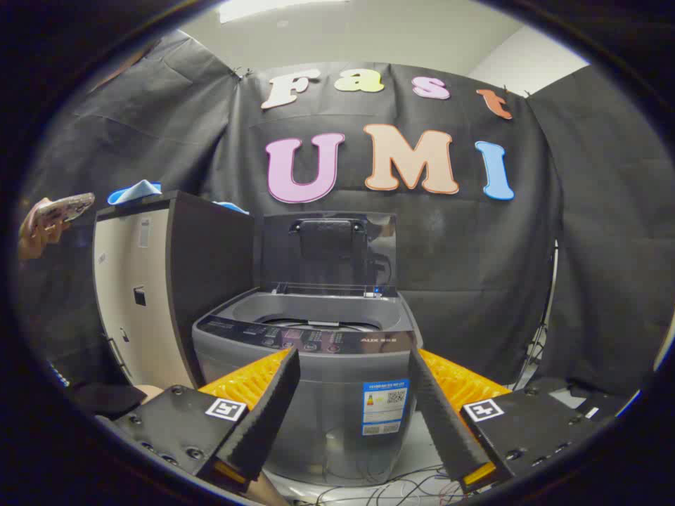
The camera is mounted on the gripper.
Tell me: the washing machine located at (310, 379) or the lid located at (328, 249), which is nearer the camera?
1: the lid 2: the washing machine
2
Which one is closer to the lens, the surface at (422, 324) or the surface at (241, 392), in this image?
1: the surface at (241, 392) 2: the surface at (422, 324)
1
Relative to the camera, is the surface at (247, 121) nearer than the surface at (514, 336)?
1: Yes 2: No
2
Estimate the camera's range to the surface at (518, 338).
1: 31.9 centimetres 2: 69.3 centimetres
2
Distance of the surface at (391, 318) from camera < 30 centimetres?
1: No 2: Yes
1
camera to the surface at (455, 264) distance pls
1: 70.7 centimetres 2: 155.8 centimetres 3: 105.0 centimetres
1
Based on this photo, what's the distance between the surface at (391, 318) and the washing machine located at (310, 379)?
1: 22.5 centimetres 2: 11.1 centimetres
1
